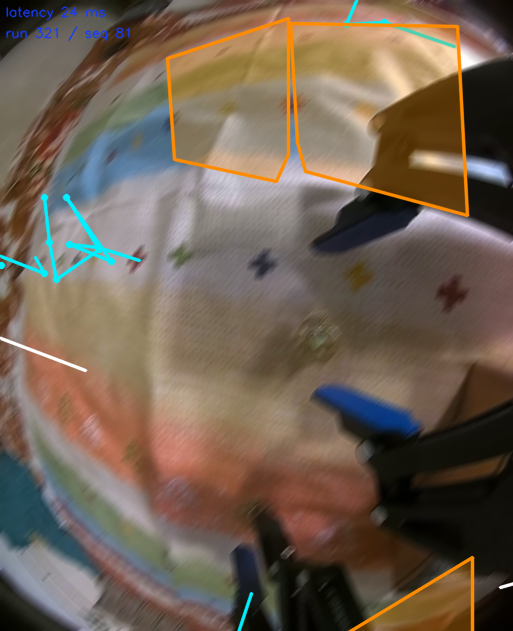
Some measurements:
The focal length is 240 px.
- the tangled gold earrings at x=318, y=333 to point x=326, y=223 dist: 6.3 cm
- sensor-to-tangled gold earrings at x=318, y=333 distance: 13.2 cm
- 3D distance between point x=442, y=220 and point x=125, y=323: 23.4 cm
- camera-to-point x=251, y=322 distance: 14.5 cm
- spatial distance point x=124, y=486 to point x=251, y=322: 23.6 cm
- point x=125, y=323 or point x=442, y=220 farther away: point x=125, y=323
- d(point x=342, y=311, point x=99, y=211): 25.4 cm
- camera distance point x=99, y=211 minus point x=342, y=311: 7.5 cm
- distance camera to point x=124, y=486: 18.6 cm
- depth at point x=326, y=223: 12.8 cm
